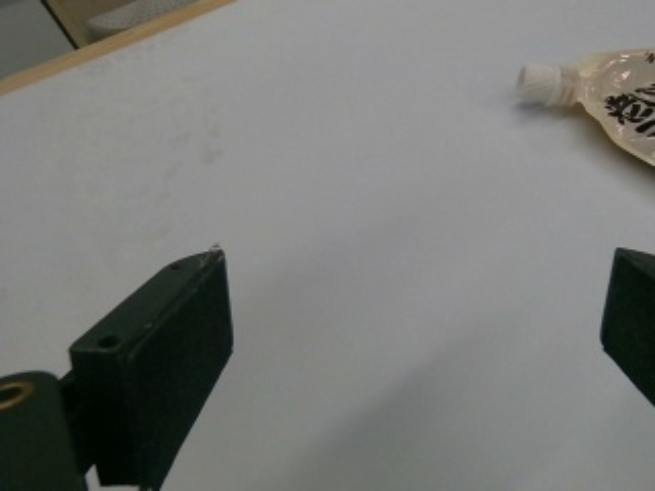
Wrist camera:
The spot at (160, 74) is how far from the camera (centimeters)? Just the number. 32.6
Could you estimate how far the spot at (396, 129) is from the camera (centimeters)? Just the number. 23.7
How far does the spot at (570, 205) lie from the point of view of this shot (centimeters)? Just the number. 18.1
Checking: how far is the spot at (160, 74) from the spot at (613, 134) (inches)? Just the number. 11.5
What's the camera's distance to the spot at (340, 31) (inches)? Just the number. 12.5
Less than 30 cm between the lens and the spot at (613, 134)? yes
